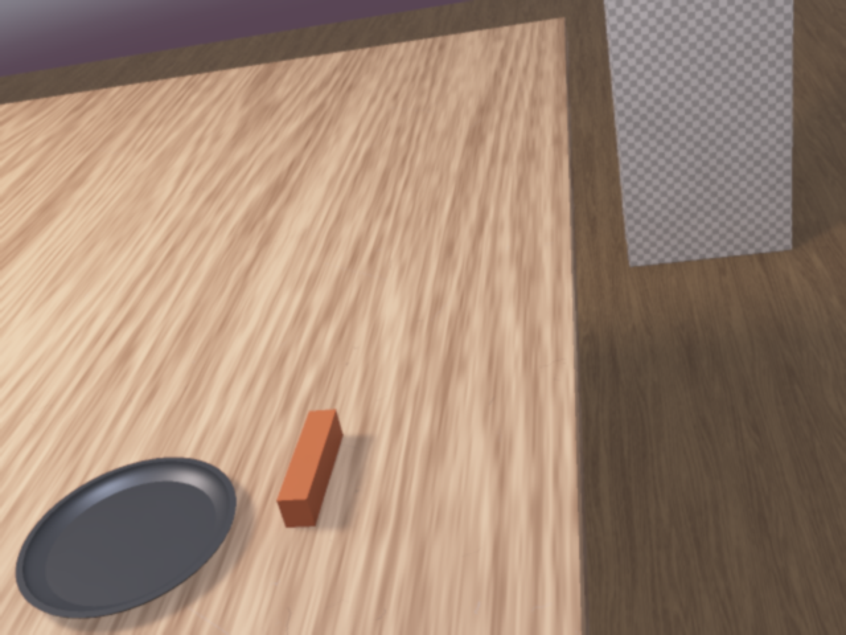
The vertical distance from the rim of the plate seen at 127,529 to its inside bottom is 0.3 inches.
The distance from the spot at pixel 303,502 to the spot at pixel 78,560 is 5.6 inches.
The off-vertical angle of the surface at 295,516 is 0 degrees.
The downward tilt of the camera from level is 31 degrees.
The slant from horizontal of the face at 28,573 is 40 degrees.
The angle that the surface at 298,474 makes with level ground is 0 degrees.
